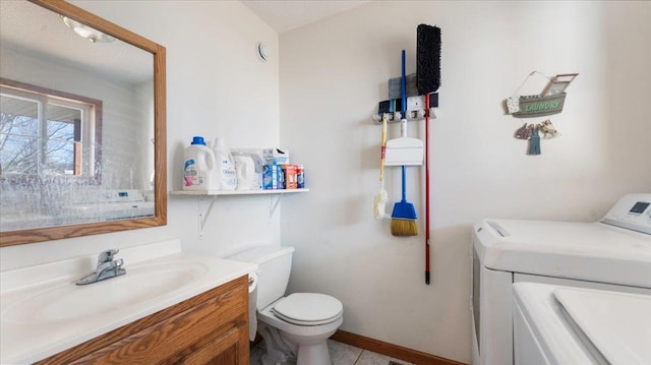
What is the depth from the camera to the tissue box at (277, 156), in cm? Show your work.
Opposite edges: (262, 157), (289, 155)
Real size parallel to the image plane ≈ 17.9 cm
Size in the image = sqrt((289 - 262)^2 + (157 - 155)^2) = 27 px
Focal length ≈ 260 px
Depth = focal length * real size / size in the image = 260 * 17.9 / 27 = 172.4 cm
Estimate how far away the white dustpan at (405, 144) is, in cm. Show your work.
Opposite edges: (405, 118), (405, 166)
Real size parallel to the image plane ≈ 29.2 cm
Size in the image = 166 - 118 = 48 px
Depth = focal length * real size / size in the image = 260 * 29.2 / 48 = 158.2 cm
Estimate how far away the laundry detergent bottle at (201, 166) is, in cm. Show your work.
Opposite edges: (201, 136), (201, 190)
Real size parallel to the image plane ≈ 26.9 cm
Size in the image = 190 - 136 = 54 px
Depth = focal length * real size / size in the image = 260 * 26.9 / 54 = 129.5 cm
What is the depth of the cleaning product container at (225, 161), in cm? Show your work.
Opposite edges: (220, 138), (228, 191)
Real size parallel to the image plane ≈ 28.3 cm
Size in the image = sqrt((228 - 220)^2 + (191 - 138)^2) = 54 px
Depth = focal length * real size / size in the image = 260 * 28.3 / 54 = 136.3 cm
